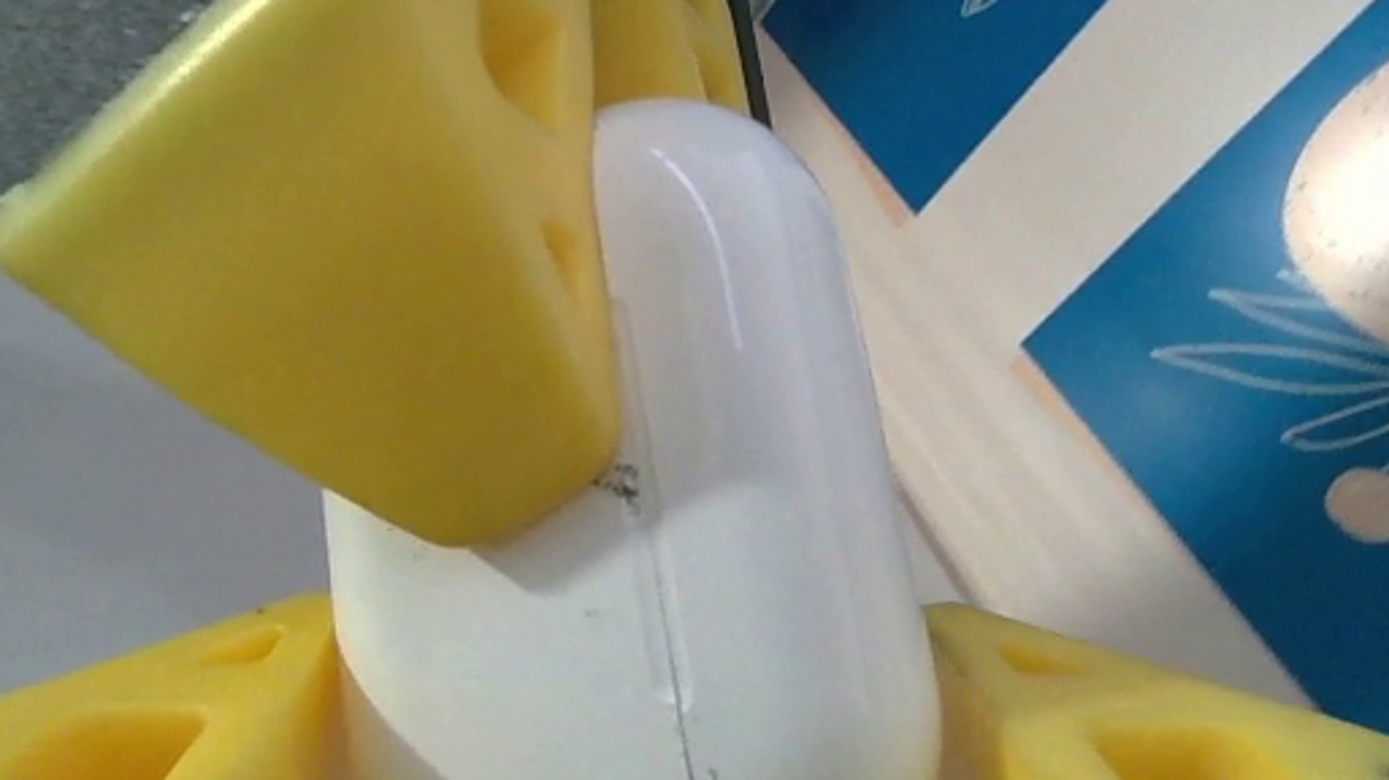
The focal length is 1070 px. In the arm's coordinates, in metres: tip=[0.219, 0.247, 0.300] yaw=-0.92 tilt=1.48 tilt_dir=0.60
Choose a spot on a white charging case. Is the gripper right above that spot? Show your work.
White charging case: pixel (686, 518)
Where the gripper would land: (643, 652)
Gap right in the image ≈ -0.012 m, ignoring height (the point only appears right of the landing spot because of the viewpoint)
Gap up in the image ≈ -0.009 m, ignoring height (the point only appears above the landing spot because of the viewpoint)
Image right, in the arm's axes = (cos(yaw), sin(yaw)) = (cos(-0.92), sin(-0.92)) = (0.606, -0.796)
Image up, in the arm's axes = (-sin(yaw), cos(yaw)) = (0.796, 0.606)
Move = gap right × image right + gap up × image up = -0.012 × (0.606, -0.796) + (-0.009) × (0.796, 0.606) = (-0.014, 0.004) m
New position = tip + move = (0.219, 0.247) + (-0.014, 0.004) = (0.205, 0.251) m
Length of the move = √((-0.014)² + 0.004²) = 0.015 m
Lined up (within 0.02 m)? 0.015 < 0.02, so yes
